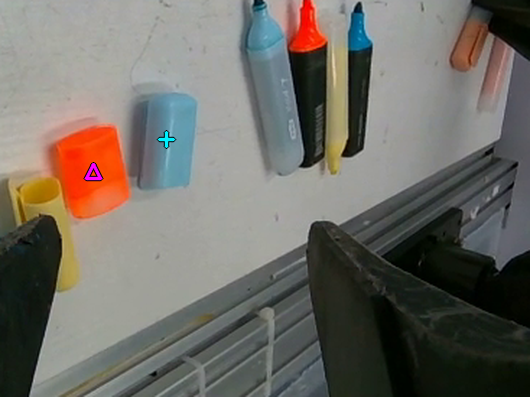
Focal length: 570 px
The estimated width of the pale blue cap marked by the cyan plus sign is 2.2 centimetres.
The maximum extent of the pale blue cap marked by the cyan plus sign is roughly 4.1 centimetres.
